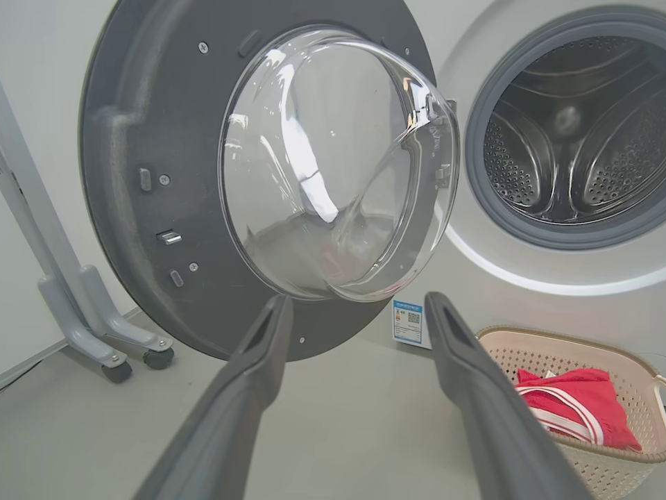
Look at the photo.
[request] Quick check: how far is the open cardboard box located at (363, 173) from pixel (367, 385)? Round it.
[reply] no open cardboard box visible
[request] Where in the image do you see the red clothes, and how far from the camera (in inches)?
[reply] (567, 410), 19 inches
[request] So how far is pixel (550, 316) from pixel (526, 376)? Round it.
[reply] 5 inches
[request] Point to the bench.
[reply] bench not found
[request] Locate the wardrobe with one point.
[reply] not in this picture
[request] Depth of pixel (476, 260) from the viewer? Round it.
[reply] 24 inches
